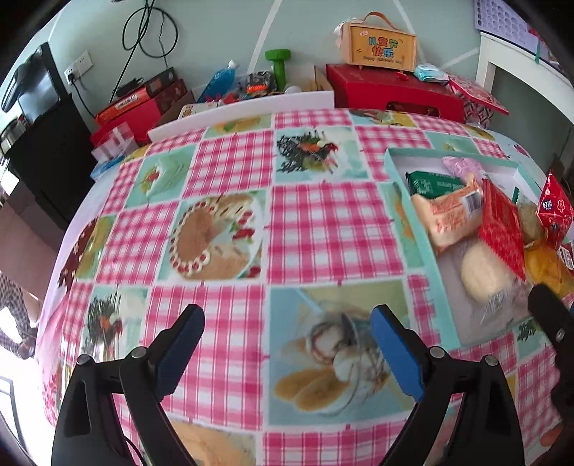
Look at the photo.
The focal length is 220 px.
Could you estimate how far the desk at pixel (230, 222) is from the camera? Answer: Its depth is about 233mm.
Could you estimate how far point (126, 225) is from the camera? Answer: Its depth is about 263mm.
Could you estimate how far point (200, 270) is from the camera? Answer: Its depth is about 205mm.
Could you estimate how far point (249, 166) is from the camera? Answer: Its depth is about 284mm.
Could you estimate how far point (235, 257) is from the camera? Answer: Its depth is about 209mm.
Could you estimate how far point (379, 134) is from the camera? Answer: Its depth is about 285mm.
